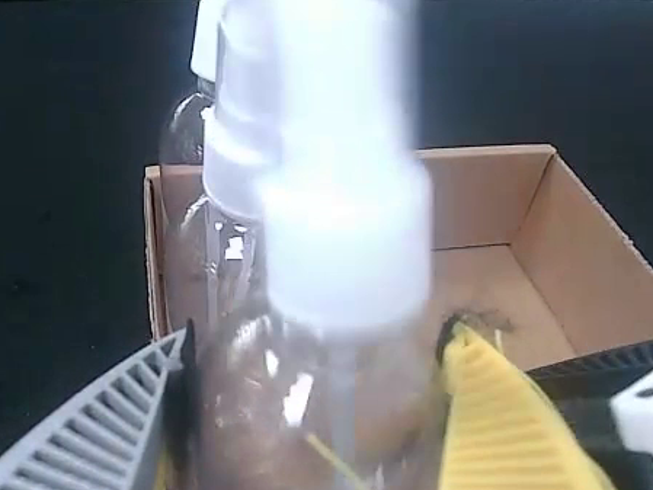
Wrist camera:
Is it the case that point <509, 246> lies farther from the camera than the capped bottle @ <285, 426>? Yes
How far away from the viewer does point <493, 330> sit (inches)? The depth is 10.2 inches.
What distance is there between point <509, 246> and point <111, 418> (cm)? Roughly 22.4 centimeters.
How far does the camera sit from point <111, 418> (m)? Roughly 0.098 meters.
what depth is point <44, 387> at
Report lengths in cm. Close to 21.8 centimeters.
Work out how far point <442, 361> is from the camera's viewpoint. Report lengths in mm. About 121 millimeters from the camera.
